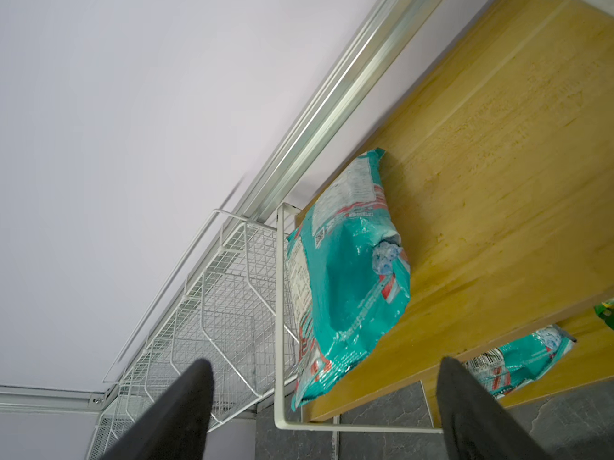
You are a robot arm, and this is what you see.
**What lateral offset do the fingertips have to make up to be aligned with the teal snack packet at pixel 348,272?**
right by 1.7 centimetres

**Project the fingertip-to-teal snack packet at pixel 348,272 vector onto the approach axis: how long is it?
(1) 9.1 centimetres
(2) 2.2 centimetres
(3) 18.4 centimetres
(4) 4.5 centimetres**
1

